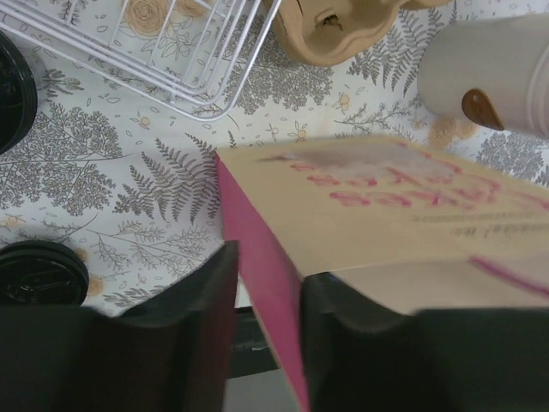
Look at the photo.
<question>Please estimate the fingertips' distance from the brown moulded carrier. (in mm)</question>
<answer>235 mm</answer>
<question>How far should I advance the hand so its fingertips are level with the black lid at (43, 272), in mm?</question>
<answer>71 mm</answer>
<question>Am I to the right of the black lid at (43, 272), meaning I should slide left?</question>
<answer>Yes</answer>
